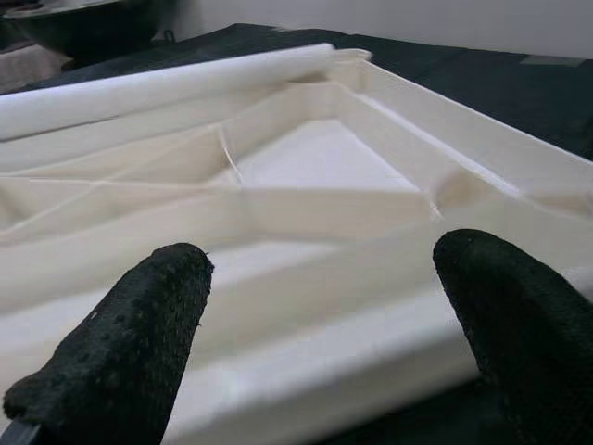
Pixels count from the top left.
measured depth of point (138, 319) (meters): 0.06
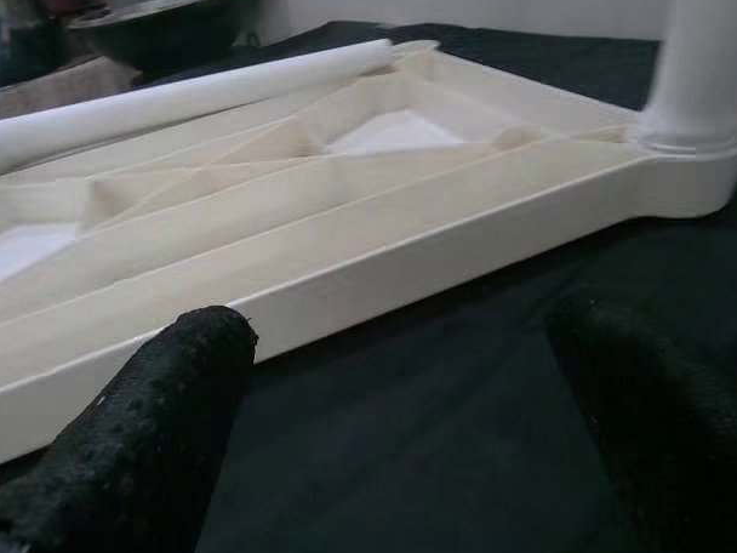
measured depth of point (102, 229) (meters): 0.23
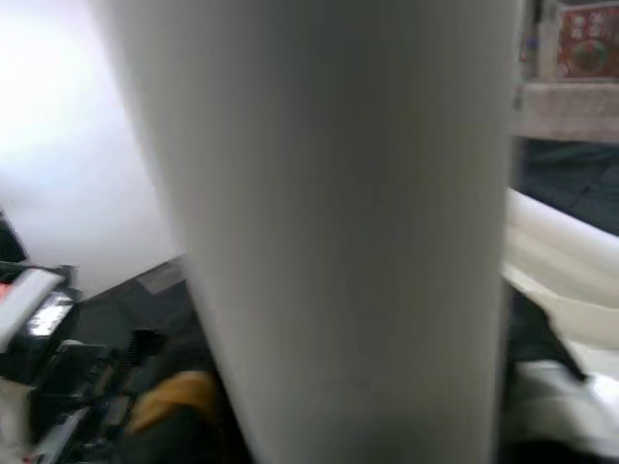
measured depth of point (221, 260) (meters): 0.06
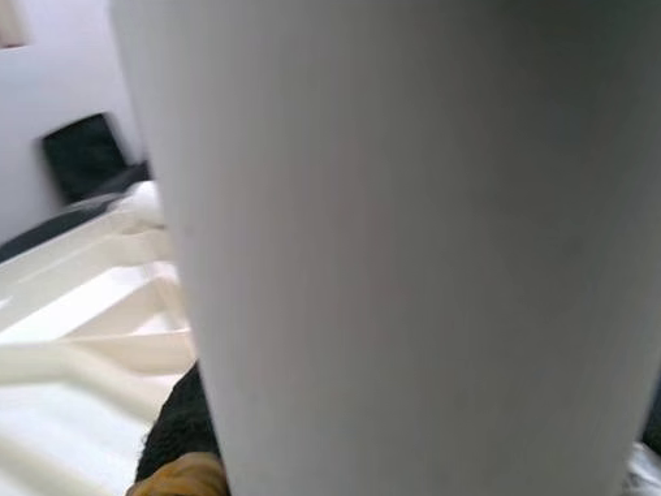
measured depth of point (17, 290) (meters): 0.40
